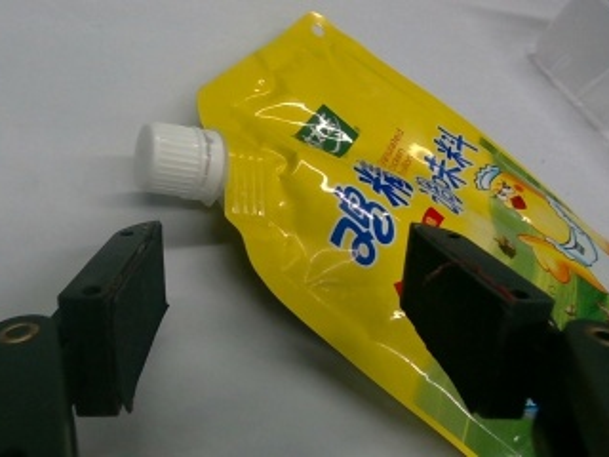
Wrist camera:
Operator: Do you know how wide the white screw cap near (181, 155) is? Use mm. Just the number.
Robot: 26
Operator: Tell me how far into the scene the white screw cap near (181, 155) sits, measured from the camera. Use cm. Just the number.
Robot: 11.6
